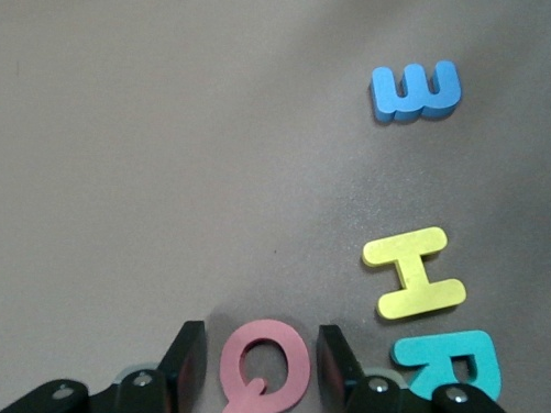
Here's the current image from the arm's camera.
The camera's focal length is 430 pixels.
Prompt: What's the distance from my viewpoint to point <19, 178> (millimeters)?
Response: 197 millimeters

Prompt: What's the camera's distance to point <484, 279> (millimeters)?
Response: 157 millimeters

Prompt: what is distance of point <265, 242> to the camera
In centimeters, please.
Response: 17.2 centimeters

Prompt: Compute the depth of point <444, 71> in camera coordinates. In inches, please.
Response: 7.1 inches

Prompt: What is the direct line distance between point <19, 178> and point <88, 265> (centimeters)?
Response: 5.8 centimeters

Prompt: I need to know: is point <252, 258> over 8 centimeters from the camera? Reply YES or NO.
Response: YES

